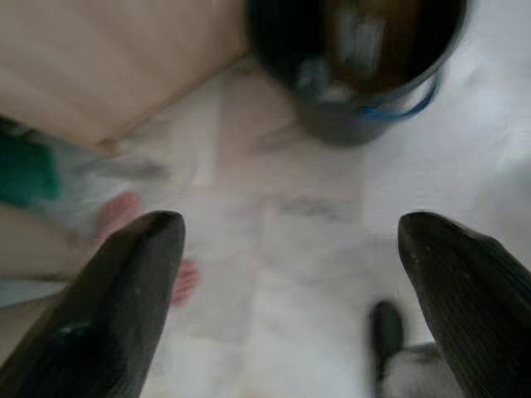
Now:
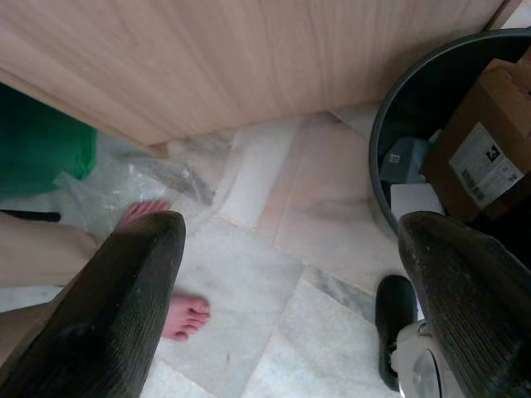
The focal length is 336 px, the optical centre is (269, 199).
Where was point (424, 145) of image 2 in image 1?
[325, 60]
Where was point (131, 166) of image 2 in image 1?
[91, 173]
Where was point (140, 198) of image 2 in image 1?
[108, 197]
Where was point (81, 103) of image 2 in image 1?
[17, 98]
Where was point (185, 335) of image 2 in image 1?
[183, 297]
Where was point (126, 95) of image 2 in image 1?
[53, 79]
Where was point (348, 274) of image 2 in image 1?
[303, 189]
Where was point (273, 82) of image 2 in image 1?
[170, 34]
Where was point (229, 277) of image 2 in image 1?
[205, 233]
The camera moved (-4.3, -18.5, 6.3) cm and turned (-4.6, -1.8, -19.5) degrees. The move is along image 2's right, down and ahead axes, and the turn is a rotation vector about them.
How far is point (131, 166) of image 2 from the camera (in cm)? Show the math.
Same point in image 1: (91, 173)
Lens distortion: small
With the camera's turn undone = (91, 173) rotated by (4.6, 1.8, 19.5) degrees = (125, 90)
Shift in y = 90 - 166 = -76 px
Pixels from centre = 90 - 199 = -109 px
Depth = (focal length * move down - pixels from centre * move ahead) / shift = (336 * (-18.5) - (-109) * 6.3) / (-76) = (-6216 - (-686.7)) / (-76) = -5529.3 / (-76) = 72.8 cm
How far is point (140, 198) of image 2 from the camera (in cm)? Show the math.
Same point in image 1: (108, 197)
Lens distortion: small
With the camera's turn undone = (108, 197) rotated by (4.6, 1.8, 19.5) degrees = (133, 119)
Shift in y = 119 - 198 = -79 px
Pixels from centre = 119 - 199 = -80 px
Depth = (focal length * move down - pixels from centre * move ahead) / shift = (336 * (-18.5) - (-80) * 6.3) / (-79) = (-6216 - (-504)) / (-79) = -5712 / (-79) = 72.3 cm
